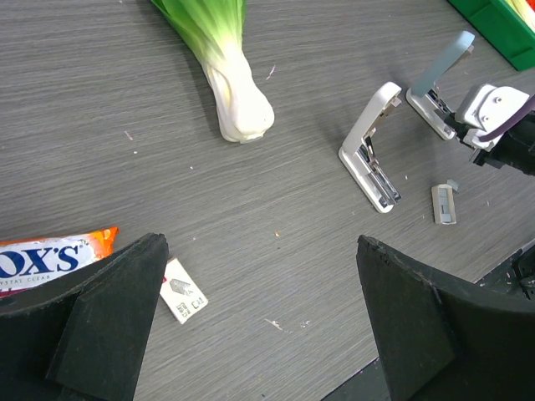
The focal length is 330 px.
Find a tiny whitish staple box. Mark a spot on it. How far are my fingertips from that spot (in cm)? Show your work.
Where the fingertips would meet: pixel (260, 242), depth: about 14.9 cm
Tiny whitish staple box: pixel (180, 292), depth: about 29.9 cm
Ahead = object depth - fingertip depth = 29.9 - 14.9 = 15.0 cm
Right of the fingertips: about -7.7 cm
Down from the fingertips: about 6.5 cm
Straight-line distance = sqrt(ahead^2 + right^2 + down^2) = sqrt(15.0^2 + (-7.7)^2 + 6.5^2) = 18.1 cm
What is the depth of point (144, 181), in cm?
31.7
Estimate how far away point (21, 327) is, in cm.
6.0
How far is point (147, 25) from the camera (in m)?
0.343
